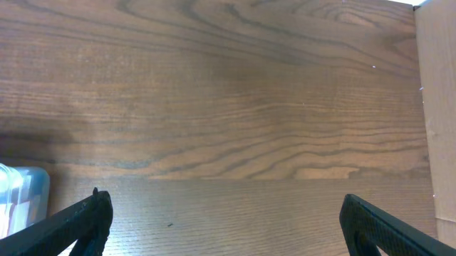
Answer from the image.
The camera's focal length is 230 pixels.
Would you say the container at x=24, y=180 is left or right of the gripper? left
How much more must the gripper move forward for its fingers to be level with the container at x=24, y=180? approx. 12.4cm
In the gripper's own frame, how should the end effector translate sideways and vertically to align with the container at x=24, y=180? left 21.4cm, down 8.2cm
